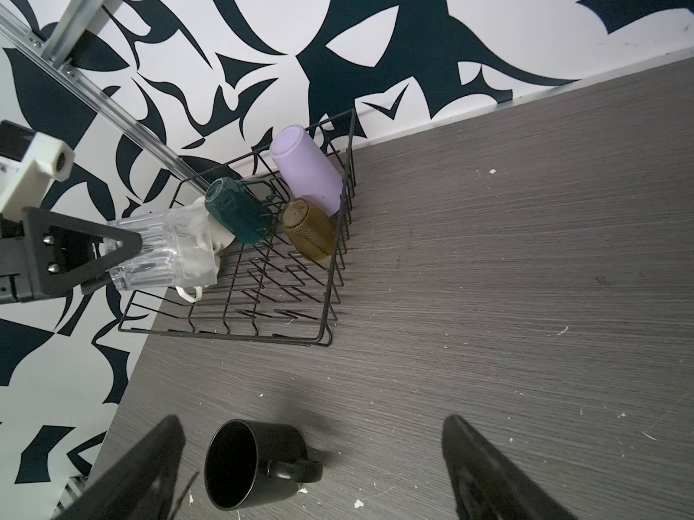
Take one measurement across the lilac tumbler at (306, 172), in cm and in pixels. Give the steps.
Physical size ≈ 6.9 cm
Opposite edges: (289, 187), (326, 157)
Size in the image = √((326 - 289)² + (187 - 157)²) = 48 px
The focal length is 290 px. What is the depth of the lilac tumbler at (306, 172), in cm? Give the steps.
Distance = focal length × physical size / size in the image = 290 × 6.9 / 48 = 41.7 cm
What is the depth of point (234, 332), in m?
0.544
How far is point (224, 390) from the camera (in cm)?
49.7
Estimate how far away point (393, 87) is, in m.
0.491
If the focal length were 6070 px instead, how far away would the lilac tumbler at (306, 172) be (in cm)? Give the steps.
Distance = focal length × physical size / size in the image = 6070 × 6.9 / 48 = 872.6 cm
